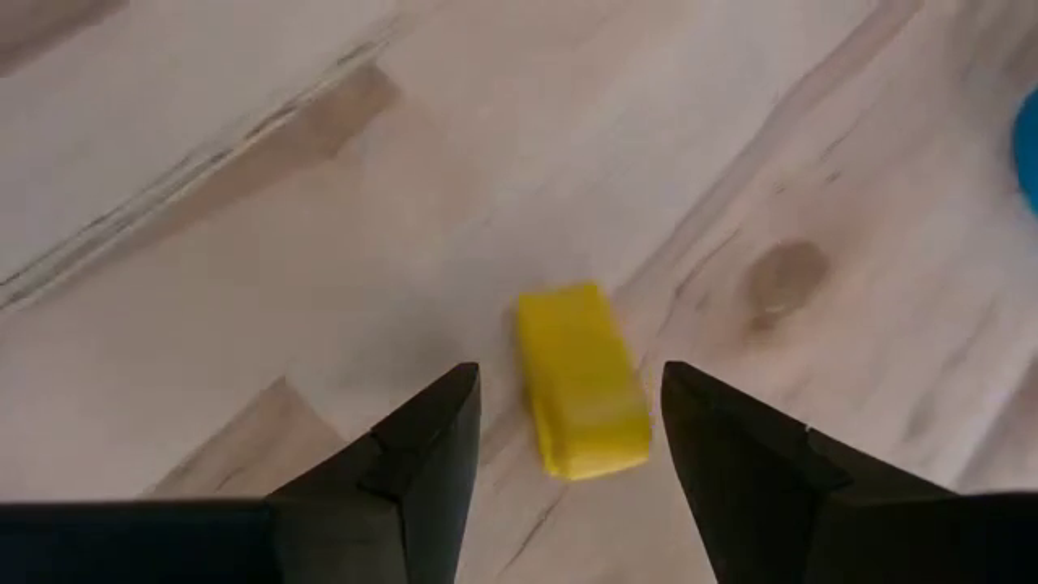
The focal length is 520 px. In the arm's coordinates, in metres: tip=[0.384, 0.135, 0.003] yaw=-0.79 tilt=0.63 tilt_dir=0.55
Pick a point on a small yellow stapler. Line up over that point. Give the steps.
Small yellow stapler: pixel (579, 385)
Where the gripper would land: (581, 380)
Gap right in the image: about -0.001 m
Gap up in the image: about -0.001 m
Image right, in the arm's axes = (cos(yaw), sin(yaw)) = (cos(-0.79), sin(-0.79)) = (0.704, -0.710)
Image up, in the arm's axes = (-sin(yaw), cos(yaw)) = (0.710, 0.704)
Move = gap right * image right + gap up * image up = -0.001 * (0.704, -0.710) + (-0.001) * (0.710, 0.704) = (-0.001, 0.000) m
New position = tip + move = (0.384, 0.135) + (-0.001, 0.000) = (0.383, 0.135) m
Distance to move = sqrt((-0.001)^2 + 0.000^2) = 0.001 m
Lined up before the move (within 0.02 m)? 0.001 < 0.02, so yes
